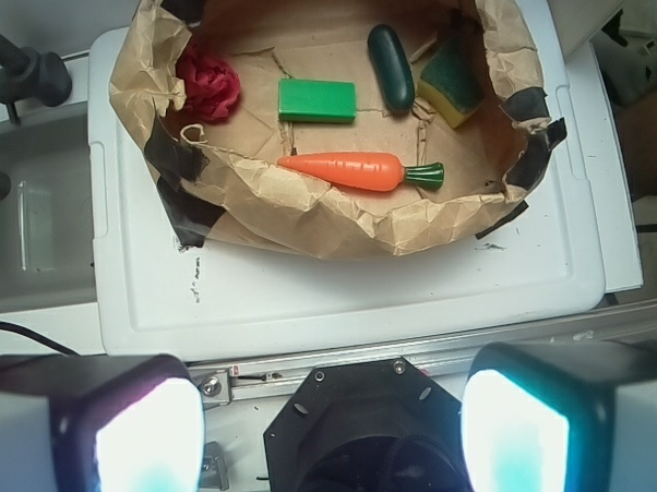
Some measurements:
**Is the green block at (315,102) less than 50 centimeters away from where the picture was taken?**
yes

